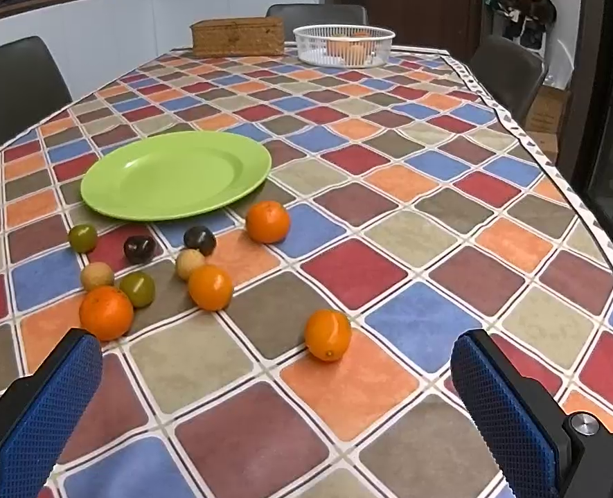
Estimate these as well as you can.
The range from the camera to the surface at (71, 260) is 35.4cm.
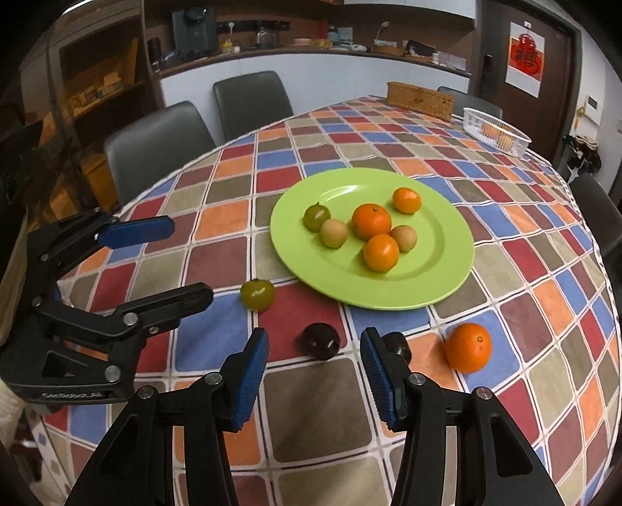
The range from the camera to the surface at (286, 89) is 104.5cm.
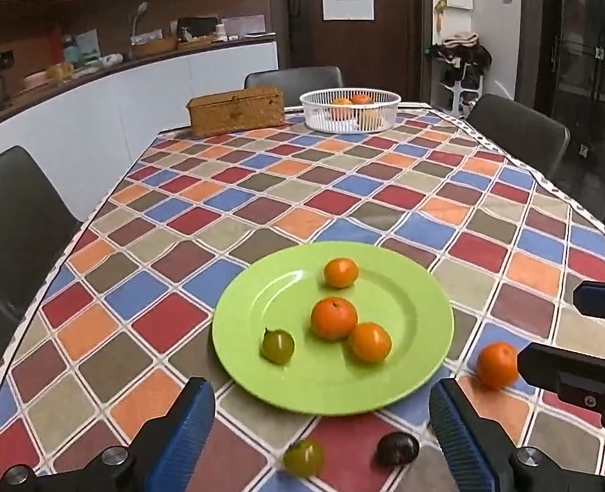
The range from the camera to the surface at (247, 39) is 176.6cm.
